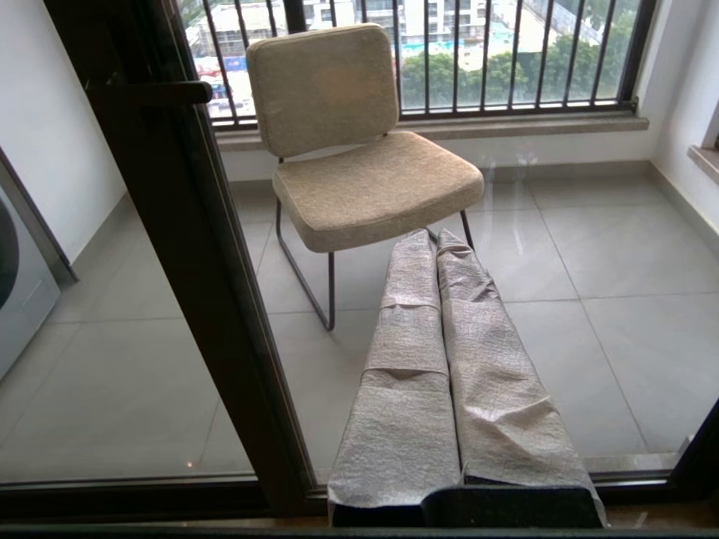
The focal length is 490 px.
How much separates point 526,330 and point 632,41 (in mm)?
1406

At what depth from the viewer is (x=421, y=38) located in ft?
6.657

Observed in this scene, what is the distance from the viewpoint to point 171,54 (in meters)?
0.511

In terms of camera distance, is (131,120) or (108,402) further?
(108,402)

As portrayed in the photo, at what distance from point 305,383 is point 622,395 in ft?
3.071

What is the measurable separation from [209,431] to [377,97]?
4.192 feet

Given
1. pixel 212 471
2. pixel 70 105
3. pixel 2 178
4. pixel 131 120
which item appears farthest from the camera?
pixel 70 105

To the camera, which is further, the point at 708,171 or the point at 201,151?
the point at 708,171

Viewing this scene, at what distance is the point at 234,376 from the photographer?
802 mm

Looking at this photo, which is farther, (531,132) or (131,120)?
(531,132)

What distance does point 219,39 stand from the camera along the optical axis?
2081mm

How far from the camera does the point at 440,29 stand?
1.996 metres

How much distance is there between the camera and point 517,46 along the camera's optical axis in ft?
6.625

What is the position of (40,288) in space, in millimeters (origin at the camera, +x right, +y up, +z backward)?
(-1113, -68, -1772)

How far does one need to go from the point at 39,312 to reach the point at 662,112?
259.5 cm

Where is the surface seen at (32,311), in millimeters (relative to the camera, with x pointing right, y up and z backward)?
(-1110, -146, -1726)

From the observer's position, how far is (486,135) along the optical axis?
2.162 meters

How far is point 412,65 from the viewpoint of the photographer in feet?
6.924

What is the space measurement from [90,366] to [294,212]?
33.47 inches

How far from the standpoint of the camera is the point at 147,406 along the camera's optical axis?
1.502 meters

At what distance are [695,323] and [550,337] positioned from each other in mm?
481

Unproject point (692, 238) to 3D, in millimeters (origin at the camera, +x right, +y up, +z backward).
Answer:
(1304, 122, -1817)

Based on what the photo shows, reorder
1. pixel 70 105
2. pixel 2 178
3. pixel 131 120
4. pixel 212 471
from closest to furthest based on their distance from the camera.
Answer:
pixel 131 120 < pixel 212 471 < pixel 2 178 < pixel 70 105
